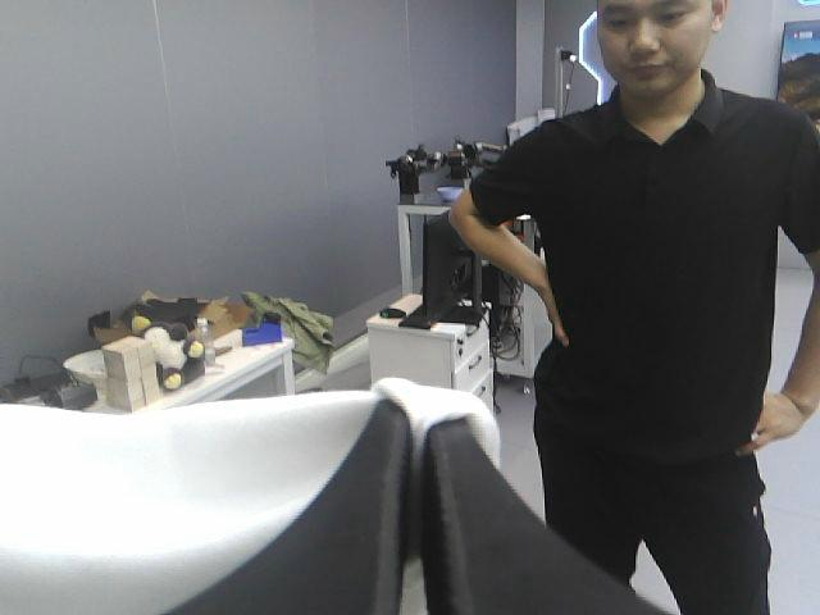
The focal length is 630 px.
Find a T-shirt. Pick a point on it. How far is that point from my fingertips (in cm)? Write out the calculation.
Where the fingertips would meet: pixel (415, 444), depth ≈ 12.2 cm
T-shirt: pixel (659, 233), depth ≈ 95.7 cm
Forward = object depth - fingertip depth = 95.7 - 12.2 = 83.5 cm
Right of the fingertips ≈ 37.5 cm
Down from the fingertips ≈ -9.8 cm
Distance = sqrt(forward^2 + right^2 + down^2) = sqrt(83.5^2 + 37.5^2 + (-9.8)^2) = 92.1 cm
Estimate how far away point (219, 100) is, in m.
2.83
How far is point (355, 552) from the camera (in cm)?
7.0
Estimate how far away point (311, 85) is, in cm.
333.4
